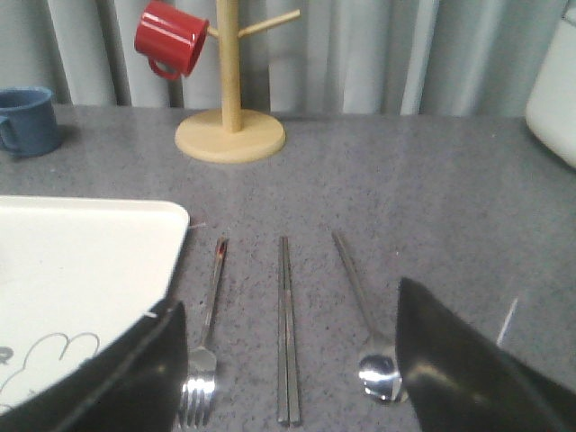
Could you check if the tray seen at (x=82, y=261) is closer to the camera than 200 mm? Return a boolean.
false
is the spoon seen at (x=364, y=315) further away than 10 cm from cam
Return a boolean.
true
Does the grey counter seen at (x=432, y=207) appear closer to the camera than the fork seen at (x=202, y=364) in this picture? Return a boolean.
false
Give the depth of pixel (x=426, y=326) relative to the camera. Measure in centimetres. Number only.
9.5
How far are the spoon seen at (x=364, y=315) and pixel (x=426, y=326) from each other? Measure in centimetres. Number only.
26.8
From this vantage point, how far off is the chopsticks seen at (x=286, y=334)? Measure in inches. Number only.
13.3
